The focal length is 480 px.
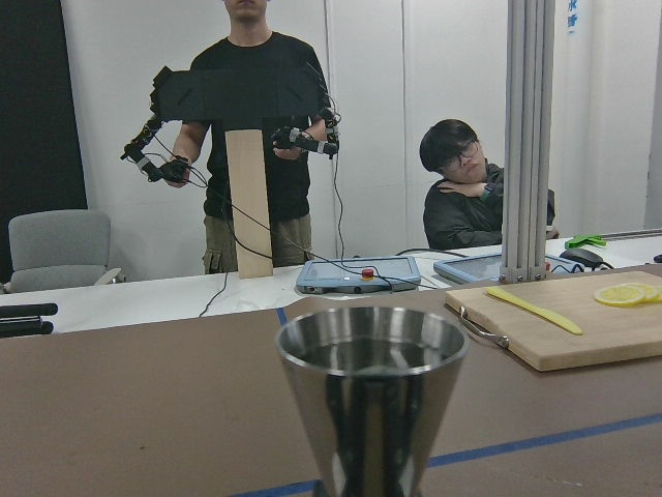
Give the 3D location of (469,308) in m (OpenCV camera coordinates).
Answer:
(0.180, 0.074, 0.630)

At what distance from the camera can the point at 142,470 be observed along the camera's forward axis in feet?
1.19

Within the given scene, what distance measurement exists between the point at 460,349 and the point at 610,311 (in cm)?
46.4

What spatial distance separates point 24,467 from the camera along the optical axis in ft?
1.23

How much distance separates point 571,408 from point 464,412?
0.09 m

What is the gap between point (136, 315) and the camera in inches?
41.65

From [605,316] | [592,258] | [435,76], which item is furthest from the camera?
[435,76]

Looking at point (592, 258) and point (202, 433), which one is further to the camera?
point (592, 258)

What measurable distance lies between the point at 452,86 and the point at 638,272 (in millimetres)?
2175

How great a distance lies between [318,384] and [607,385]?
0.36 m

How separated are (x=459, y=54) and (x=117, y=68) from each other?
70.72 inches

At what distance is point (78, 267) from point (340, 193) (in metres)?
1.36

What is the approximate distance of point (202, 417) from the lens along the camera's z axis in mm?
432

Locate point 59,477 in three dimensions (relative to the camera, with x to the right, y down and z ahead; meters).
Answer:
(-0.205, 0.170, 0.360)

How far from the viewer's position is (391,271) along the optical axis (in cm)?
118.2

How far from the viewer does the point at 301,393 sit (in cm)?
21.7

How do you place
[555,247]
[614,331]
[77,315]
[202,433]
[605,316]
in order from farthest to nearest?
[555,247] > [77,315] > [605,316] > [614,331] > [202,433]

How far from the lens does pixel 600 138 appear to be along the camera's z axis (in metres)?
2.53

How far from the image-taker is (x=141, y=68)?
93.43 inches

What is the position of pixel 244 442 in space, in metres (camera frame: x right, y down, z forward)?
(-0.071, 0.156, 0.391)

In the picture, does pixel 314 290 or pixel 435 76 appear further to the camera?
pixel 435 76

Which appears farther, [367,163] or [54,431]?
[367,163]

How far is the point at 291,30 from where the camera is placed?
2474 mm
